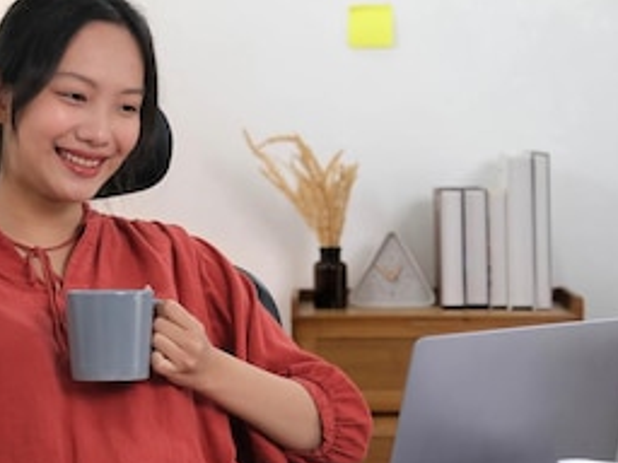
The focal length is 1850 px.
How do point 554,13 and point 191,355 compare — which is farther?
point 554,13

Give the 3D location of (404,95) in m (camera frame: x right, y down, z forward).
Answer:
(0.20, -0.29, 3.89)

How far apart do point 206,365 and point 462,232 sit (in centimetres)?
191

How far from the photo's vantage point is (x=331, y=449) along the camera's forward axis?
1.98m

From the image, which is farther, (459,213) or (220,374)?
(459,213)

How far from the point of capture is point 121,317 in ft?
5.61

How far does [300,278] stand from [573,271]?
569 mm

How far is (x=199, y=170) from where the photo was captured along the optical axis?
3.89 meters

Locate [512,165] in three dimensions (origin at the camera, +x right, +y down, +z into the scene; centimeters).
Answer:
(40, -13, 368)

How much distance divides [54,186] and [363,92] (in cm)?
194

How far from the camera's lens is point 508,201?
3.67 metres

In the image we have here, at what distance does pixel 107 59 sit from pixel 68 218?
19 centimetres

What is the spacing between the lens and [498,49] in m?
3.88

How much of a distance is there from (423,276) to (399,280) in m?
0.07

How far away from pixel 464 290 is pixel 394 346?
238mm

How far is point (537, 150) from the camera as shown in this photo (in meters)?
3.87

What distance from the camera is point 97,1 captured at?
205 centimetres

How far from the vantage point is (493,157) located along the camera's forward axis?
389cm

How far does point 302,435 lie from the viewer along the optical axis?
76.7 inches

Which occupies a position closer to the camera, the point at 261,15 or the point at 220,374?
the point at 220,374

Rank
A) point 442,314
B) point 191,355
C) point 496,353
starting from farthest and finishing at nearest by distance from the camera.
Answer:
point 442,314 > point 191,355 > point 496,353

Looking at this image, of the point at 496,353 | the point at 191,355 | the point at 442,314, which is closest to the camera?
the point at 496,353

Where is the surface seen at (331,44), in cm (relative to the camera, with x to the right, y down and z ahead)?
(5, -39, 388)
